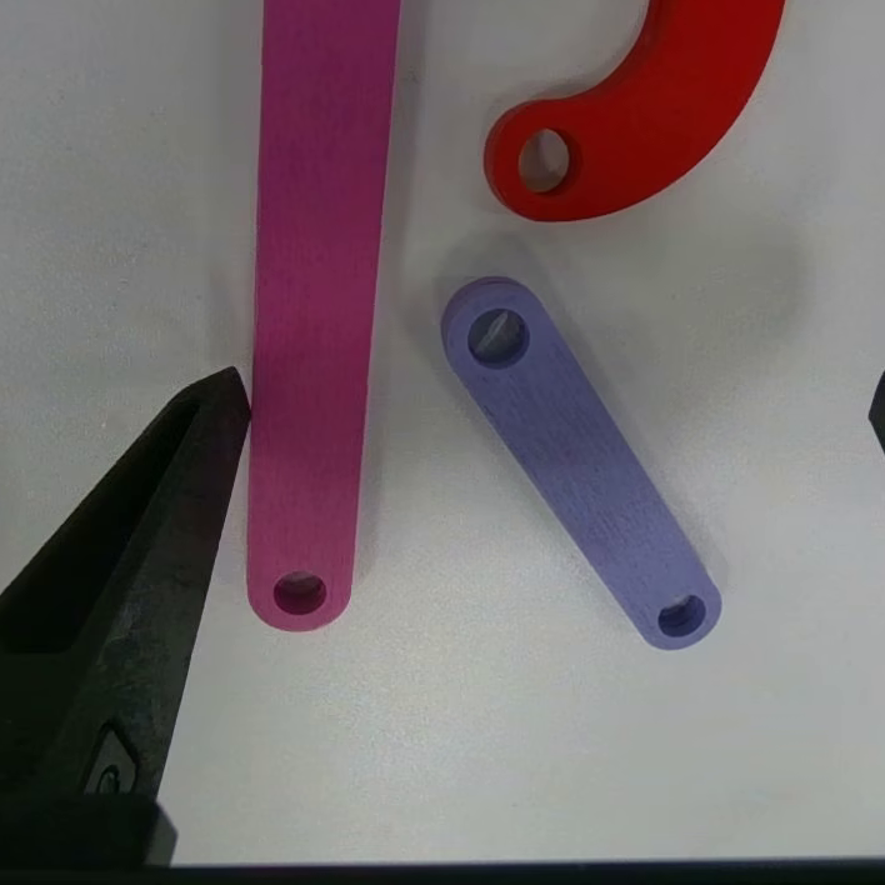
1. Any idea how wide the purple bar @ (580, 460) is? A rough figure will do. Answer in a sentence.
I'd say 18 millimeters.
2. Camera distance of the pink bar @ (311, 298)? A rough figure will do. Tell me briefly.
Around 123 millimeters.
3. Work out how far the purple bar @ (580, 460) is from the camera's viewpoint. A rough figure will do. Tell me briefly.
Roughly 143 millimeters from the viewpoint.
